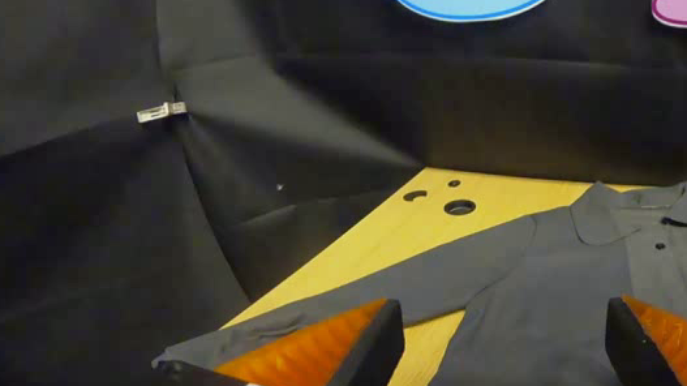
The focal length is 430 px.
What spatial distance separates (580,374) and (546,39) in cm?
47.7

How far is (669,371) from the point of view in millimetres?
81

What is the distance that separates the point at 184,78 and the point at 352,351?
31.98 inches

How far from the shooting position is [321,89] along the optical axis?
2.662 ft

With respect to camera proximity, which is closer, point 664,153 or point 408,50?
point 664,153

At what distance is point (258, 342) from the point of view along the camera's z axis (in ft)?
1.52

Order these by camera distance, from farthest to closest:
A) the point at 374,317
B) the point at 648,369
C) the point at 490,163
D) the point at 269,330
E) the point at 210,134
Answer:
the point at 210,134 > the point at 490,163 > the point at 269,330 > the point at 374,317 > the point at 648,369

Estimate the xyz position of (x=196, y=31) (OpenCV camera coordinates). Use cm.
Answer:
(-33.4, -34.3, 78.0)

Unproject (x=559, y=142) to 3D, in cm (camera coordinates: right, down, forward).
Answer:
(34.6, -8.7, 60.0)

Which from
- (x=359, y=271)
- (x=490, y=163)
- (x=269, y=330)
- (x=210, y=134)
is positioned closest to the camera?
(x=269, y=330)

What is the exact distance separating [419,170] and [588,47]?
483mm

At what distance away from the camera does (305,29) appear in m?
0.73

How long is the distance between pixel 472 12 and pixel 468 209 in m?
0.36

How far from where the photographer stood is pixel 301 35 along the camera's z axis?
0.75 m

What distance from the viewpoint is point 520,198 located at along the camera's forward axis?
2.185ft

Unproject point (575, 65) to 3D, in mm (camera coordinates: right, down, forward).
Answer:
(312, -197, 480)

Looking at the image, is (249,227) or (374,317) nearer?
(374,317)

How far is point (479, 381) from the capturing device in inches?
13.44

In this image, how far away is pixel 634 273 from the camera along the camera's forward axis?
16.21 inches

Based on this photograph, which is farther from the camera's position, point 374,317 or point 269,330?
point 269,330

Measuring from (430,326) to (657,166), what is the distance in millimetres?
453

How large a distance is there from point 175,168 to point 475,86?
62.3cm

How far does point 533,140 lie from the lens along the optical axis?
0.63m
